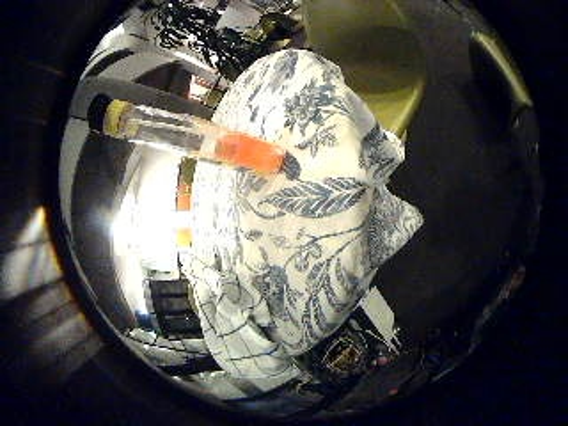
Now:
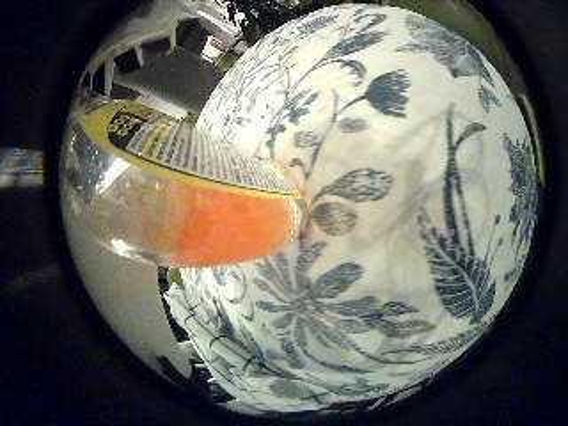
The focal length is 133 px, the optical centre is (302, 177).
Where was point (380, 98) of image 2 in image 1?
[252, 117]
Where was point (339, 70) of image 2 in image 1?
[247, 109]
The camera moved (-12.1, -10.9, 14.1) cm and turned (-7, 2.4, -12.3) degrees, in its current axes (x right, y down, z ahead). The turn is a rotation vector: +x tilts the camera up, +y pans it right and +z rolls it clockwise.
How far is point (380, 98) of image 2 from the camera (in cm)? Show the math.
In image 1: (252, 117)
Lens distortion: too large to triangulate
Depth: about 6.7 cm
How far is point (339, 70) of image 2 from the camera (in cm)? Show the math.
In image 1: (247, 109)
Lens distortion: too large to triangulate
Depth: about 8.8 cm
